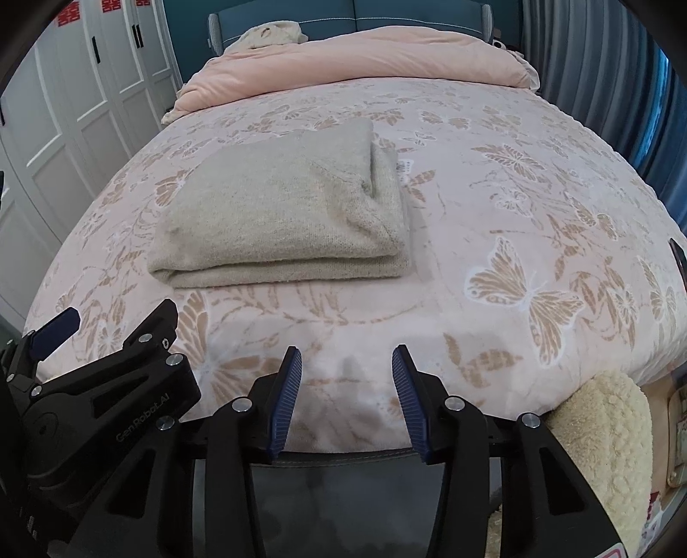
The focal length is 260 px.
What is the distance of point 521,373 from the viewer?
17.4cm

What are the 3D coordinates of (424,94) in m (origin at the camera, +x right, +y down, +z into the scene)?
(0.239, -0.590, 0.623)

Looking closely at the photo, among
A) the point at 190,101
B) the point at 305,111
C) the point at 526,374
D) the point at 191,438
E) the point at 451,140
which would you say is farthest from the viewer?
the point at 190,101

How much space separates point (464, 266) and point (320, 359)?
0.155 meters

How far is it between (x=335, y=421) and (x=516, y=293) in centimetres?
19.2

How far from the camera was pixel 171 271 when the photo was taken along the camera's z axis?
22.4 cm

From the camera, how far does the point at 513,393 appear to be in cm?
16.9

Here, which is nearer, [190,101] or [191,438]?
[191,438]

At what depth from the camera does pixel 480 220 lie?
0.883 feet

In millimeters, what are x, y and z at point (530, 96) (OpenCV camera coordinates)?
(912, -947, 795)

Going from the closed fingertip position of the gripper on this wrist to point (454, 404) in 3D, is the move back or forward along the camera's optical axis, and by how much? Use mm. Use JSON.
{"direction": "back", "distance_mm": 56}

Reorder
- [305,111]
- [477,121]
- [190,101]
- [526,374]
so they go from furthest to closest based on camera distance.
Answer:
[190,101] → [305,111] → [477,121] → [526,374]

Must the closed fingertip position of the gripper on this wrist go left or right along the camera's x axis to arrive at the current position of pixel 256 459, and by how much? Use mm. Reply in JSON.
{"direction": "left", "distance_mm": 27}

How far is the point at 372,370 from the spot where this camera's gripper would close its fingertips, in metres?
0.066

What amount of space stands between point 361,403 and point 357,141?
0.255 metres

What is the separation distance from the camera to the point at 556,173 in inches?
13.78

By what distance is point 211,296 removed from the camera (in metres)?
0.232

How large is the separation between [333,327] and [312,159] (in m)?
0.170

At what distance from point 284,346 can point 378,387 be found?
7.8 centimetres

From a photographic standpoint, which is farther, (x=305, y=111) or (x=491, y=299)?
(x=305, y=111)

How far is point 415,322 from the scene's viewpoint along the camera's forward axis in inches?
8.06

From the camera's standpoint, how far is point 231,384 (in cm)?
18.7

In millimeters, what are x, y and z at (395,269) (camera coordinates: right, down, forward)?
(42, -16, 218)

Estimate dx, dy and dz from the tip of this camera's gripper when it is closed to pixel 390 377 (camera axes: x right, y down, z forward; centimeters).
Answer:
(3.2, 2.8, 5.6)

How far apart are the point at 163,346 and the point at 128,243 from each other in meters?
0.341

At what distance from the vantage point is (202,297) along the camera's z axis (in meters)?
0.232

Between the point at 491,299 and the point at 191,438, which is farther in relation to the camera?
the point at 491,299
